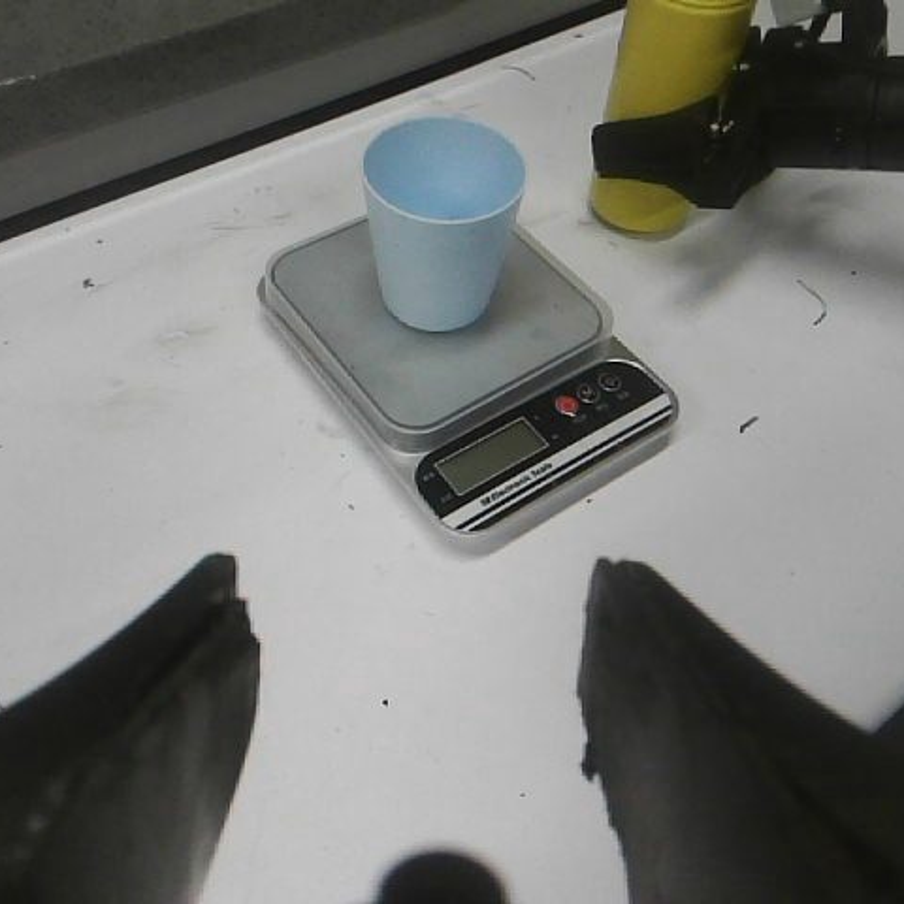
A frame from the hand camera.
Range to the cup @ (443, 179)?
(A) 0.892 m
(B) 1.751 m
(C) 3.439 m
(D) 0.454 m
(D) 0.454 m
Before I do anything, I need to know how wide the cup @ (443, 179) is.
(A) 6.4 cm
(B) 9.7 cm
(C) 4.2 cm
(A) 6.4 cm
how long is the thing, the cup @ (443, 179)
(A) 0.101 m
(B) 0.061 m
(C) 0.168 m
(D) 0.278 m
(A) 0.101 m
